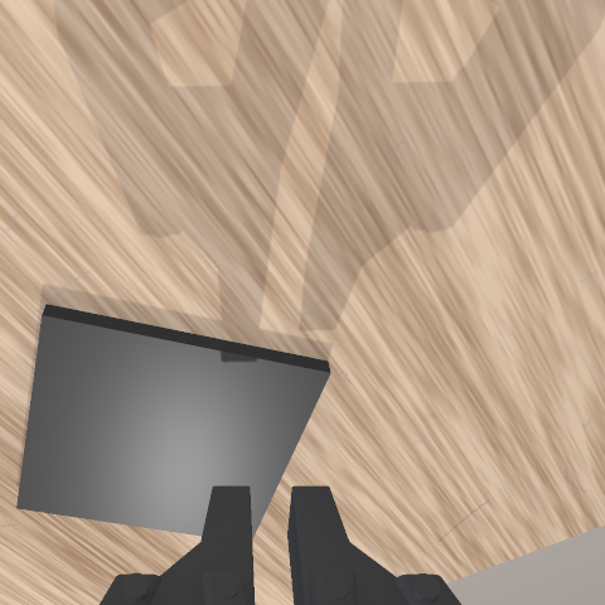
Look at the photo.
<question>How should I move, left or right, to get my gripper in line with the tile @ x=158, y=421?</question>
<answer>Left</answer>
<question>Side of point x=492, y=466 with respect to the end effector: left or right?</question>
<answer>Right</answer>
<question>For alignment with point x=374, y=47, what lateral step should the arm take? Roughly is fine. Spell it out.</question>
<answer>Right by sixteen millimetres</answer>
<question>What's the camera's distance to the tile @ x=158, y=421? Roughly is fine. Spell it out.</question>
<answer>One hundred forty-nine millimetres</answer>
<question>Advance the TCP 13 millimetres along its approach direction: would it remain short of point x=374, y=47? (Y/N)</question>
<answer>Y</answer>
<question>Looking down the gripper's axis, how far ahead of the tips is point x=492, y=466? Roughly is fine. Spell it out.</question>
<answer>Twenty-nine millimetres</answer>
